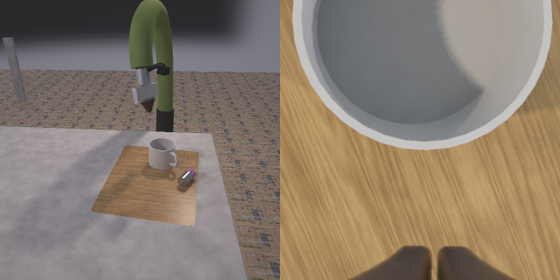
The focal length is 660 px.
Point (364, 31) is how far from the camera? Reply in plain English.
Point (364, 31) sits about 30.3cm away.
Looking at this photo, what's the depth of the mug at (422, 25)? Reply in plain English.
Roughly 30.4cm from the viewpoint.
i need the depth for point (472, 174)
Reply in plain English.
The camera is 31.8cm from point (472, 174).
what depth is point (460, 96) at
Reply in plain English.
It's 30.9cm away.
Need the closer of point (368, 123) and point (427, 10) to the camera. Reply in plain English.
The closer one is point (368, 123).
